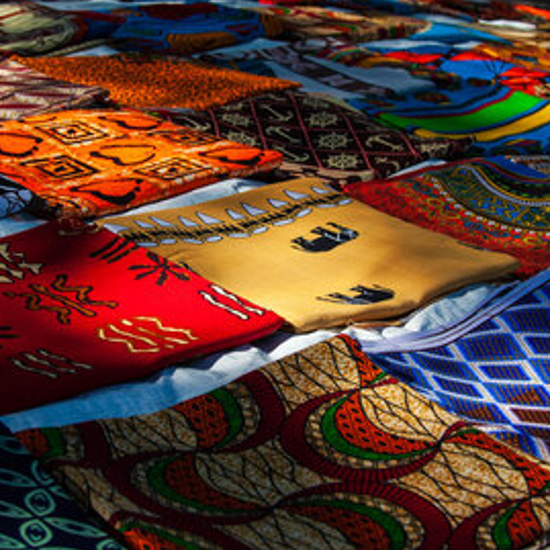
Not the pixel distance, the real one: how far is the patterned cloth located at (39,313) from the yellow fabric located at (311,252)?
0.33 m
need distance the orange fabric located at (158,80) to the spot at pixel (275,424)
1.04 m
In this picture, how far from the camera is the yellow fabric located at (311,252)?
1.78 m
